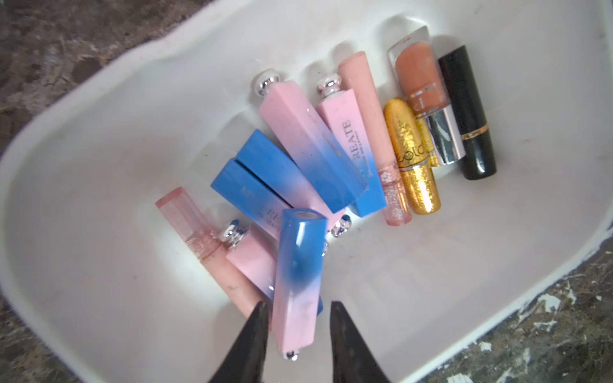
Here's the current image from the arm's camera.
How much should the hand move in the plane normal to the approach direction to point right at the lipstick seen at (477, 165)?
It's 4.7 inches right and 1.5 inches up in the gripper's frame.
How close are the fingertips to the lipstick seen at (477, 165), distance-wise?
That's about 5.6 inches.
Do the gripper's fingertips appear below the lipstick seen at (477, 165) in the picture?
Yes.
